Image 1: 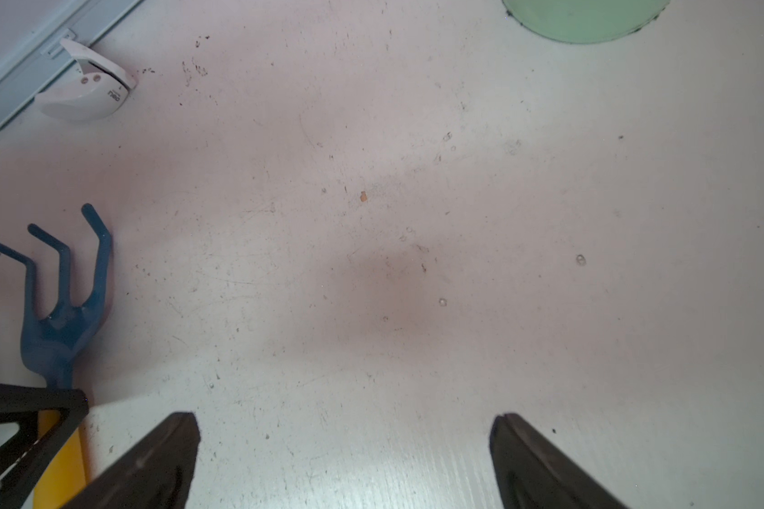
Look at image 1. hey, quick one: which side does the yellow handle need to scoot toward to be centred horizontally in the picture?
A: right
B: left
A: right
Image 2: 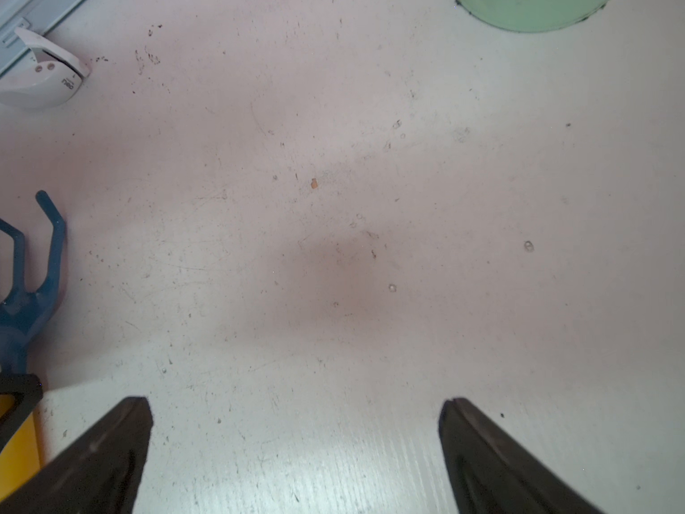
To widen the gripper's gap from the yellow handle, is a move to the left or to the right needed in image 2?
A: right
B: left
A: right
